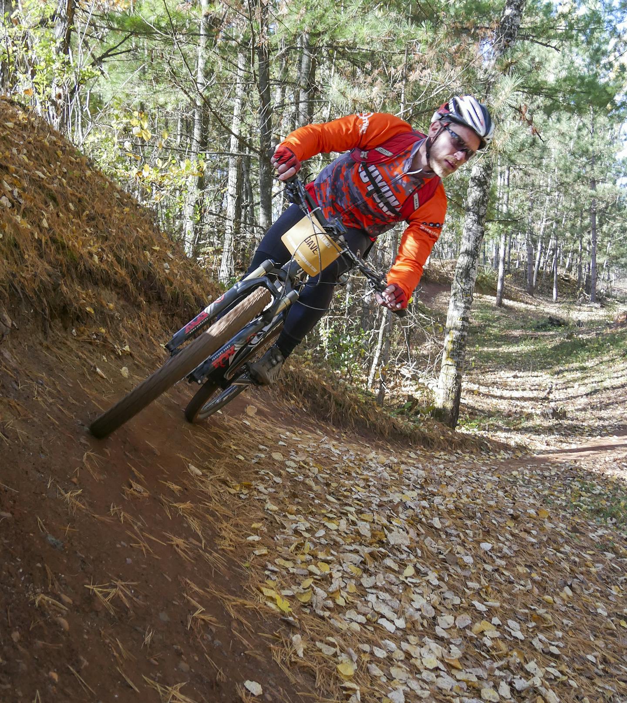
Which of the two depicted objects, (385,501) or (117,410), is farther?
(385,501)

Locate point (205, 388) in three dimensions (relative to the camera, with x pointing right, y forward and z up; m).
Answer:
(-0.77, 3.97, -0.27)

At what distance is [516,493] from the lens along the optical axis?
6.26 metres

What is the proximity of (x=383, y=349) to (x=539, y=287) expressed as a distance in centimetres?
4292

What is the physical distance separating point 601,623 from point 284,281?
11.0 feet

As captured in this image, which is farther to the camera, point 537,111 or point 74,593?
point 537,111

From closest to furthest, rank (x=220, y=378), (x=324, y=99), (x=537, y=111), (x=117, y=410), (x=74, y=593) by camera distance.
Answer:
(x=74, y=593) < (x=117, y=410) < (x=220, y=378) < (x=324, y=99) < (x=537, y=111)

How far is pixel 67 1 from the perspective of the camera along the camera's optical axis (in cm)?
728

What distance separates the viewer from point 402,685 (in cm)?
266

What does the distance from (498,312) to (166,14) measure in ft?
85.8

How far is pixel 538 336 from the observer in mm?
26078

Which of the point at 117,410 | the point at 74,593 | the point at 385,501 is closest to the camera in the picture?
the point at 74,593

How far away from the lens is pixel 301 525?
3.63 meters

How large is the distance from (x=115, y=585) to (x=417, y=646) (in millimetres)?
1676

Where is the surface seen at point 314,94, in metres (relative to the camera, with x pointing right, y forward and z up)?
(0.02, 10.02, 4.66)

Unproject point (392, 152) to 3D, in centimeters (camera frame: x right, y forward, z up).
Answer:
(52, 366, 132)

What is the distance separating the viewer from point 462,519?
4828 mm

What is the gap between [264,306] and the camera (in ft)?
10.8

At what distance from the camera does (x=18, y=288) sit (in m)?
3.49

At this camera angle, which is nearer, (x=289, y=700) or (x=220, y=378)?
(x=289, y=700)

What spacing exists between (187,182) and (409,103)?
13.1ft

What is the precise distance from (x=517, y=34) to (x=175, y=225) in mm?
6294

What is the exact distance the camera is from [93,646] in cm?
201
